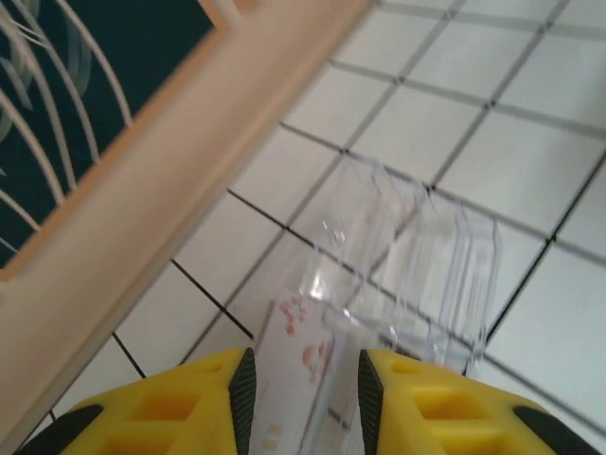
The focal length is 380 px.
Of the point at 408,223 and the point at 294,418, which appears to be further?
the point at 408,223

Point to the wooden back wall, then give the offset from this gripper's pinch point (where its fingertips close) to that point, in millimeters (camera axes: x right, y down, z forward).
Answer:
[141, 191], offset (-172, -75, 304)

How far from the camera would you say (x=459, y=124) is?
347mm

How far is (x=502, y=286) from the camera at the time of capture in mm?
273

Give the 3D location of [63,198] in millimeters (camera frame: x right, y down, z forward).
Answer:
(-222, -29, 348)

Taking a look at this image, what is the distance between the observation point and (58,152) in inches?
12.89

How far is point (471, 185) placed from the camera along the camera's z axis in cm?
31.7

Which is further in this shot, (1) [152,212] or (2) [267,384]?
(1) [152,212]

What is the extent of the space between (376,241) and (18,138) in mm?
310

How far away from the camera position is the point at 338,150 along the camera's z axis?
391 mm

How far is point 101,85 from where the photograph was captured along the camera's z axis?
328mm

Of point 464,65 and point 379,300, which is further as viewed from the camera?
point 464,65

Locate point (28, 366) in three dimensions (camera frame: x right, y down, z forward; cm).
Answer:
(-29.2, 14.6, 39.7)

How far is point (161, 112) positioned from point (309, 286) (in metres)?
0.228

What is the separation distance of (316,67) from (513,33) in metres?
0.213

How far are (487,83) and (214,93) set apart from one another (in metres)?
0.277

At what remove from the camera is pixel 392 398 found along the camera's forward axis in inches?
2.65

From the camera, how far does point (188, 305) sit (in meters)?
0.379
